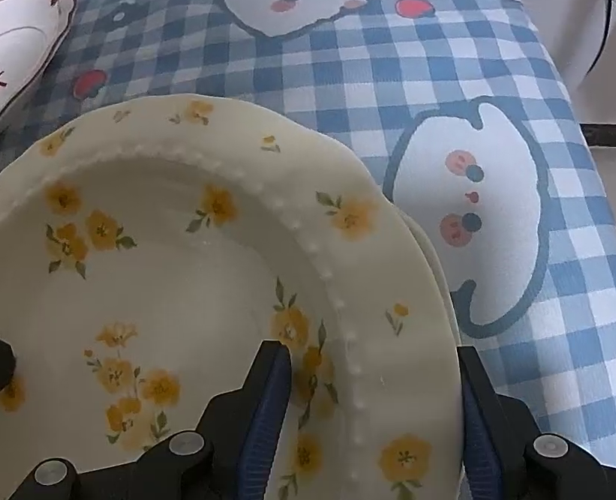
Query: Could you work out the distance between pixel <578, 173> and pixel <614, 65> in cm?
Result: It comes to 82.0 cm.
Query: Are the camera and pixel <578, 173> separated by more than 30 cm?
Result: No.
Query: what depth is pixel <304, 95> at
[cm]
Result: 21.1 cm or so.
Query: i need the depth for pixel <533, 360>
[cm]
Result: About 15.4 cm from the camera.
Query: Depth of pixel <614, 65> from the viewer in cm?
Result: The camera is 73.9 cm from pixel <614, 65>.
Query: In three-dimensional space, how far apart are pixel <565, 330> and pixel <251, 326> in cm?
Result: The distance is about 11.7 cm.
